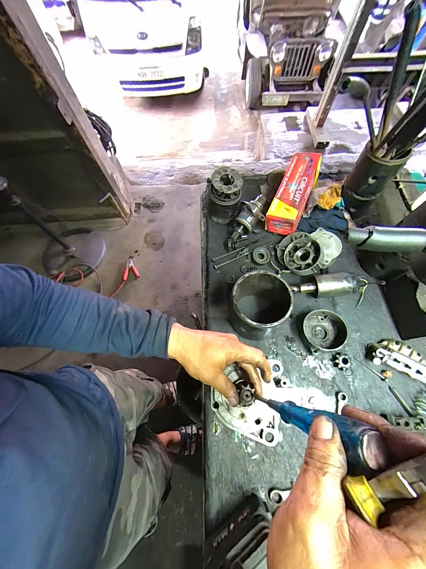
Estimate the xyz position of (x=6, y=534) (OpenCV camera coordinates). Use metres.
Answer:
(-0.166, 0.201, 0.173)

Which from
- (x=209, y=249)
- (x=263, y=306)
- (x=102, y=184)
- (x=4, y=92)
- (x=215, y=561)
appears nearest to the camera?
(x=215, y=561)

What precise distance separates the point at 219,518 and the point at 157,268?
127.2 cm

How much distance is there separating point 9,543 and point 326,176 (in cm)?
81.2

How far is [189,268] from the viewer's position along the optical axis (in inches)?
56.83

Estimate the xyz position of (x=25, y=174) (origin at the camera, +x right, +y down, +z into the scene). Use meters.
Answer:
(-1.023, -0.599, 1.177)

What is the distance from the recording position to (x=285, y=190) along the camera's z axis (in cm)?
52.2

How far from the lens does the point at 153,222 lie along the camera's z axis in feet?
5.281

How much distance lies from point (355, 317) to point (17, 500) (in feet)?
1.863

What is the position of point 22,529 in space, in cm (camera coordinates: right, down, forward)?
(-16.0, 20.6, 18.1)

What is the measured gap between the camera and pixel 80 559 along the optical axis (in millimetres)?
228

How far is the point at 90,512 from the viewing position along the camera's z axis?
0.795 ft

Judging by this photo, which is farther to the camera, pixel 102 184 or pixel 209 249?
pixel 102 184

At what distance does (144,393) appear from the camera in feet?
1.965

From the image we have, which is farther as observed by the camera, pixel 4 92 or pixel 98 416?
pixel 4 92

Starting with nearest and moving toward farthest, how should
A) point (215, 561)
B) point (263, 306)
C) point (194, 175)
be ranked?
1. point (215, 561)
2. point (263, 306)
3. point (194, 175)

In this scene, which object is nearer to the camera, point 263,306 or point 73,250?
point 263,306

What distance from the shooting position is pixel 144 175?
2123 mm

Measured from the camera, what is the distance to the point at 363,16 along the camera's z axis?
5.007 ft

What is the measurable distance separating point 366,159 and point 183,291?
1121 millimetres

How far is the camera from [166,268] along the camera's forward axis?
146.2 centimetres

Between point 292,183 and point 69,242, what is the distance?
152.5 cm

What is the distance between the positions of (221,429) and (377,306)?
16.34 inches
